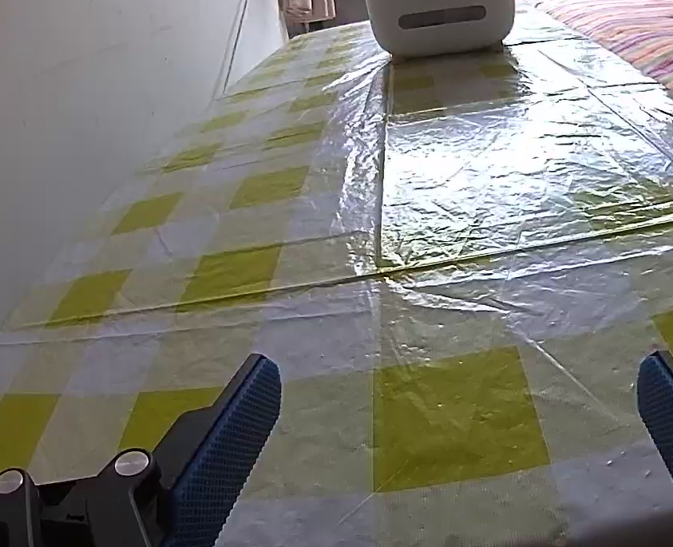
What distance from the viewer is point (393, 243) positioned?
26.2cm

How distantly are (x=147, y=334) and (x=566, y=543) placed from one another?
8.61 inches

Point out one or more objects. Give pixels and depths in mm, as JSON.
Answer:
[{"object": "worktop", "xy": [455, 219], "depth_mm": 265}]

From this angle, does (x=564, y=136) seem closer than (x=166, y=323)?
No

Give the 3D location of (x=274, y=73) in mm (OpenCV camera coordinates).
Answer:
(-113, -318, 756)

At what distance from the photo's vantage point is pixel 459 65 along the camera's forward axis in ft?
1.792

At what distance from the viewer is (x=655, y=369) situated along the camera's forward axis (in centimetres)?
9.0

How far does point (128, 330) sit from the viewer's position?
0.259 metres

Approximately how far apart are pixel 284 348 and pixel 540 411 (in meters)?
0.112

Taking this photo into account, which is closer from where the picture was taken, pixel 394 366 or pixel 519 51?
pixel 394 366

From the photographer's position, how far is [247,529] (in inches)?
5.83

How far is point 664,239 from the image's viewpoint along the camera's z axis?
0.660ft

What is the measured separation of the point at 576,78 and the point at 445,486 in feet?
1.441

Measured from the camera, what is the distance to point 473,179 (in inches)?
11.82

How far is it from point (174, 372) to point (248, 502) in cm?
8.5

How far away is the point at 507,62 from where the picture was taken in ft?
1.709

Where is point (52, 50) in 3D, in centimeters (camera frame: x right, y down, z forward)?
(-45.6, -31.2, 60.4)

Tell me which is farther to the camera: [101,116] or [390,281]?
[101,116]
